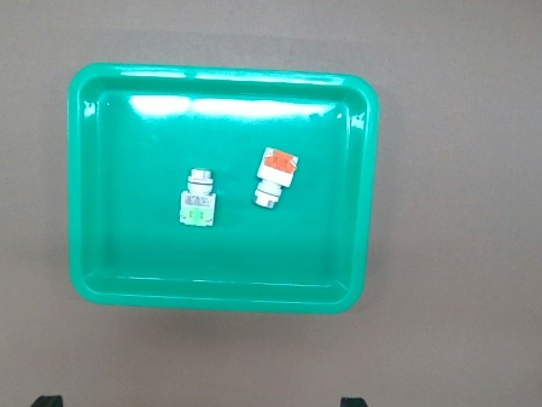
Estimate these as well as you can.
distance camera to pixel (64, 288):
53 cm
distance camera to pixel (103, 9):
51 cm
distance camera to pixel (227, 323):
56 cm
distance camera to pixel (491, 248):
57 cm
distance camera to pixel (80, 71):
48 cm
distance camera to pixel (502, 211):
57 cm
